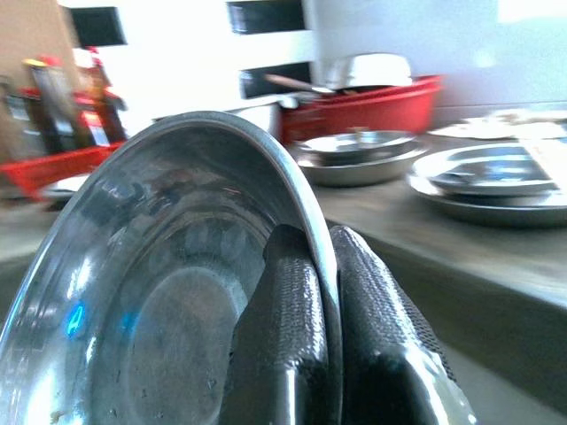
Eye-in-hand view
Of the two, the surface at (459, 272) and the surface at (187, 184), which one is farther back?
surface at (459, 272)
Say the depth of the surface at (154, 358). In inches, please. Just the number.
5.8
How far does the camera sit from the surface at (254, 133)? In inches, please. Just the number.
4.0
Which would the camera see as farther away: the surface at (285, 245) or the surface at (519, 134)?
surface at (519, 134)
Estimate how far the surface at (154, 358) lies from the surface at (459, 272) in the physical scene. In inches, please. Just the number.
7.4
i need the depth for the surface at (53, 268)
In inches, please. Just the number.
6.4
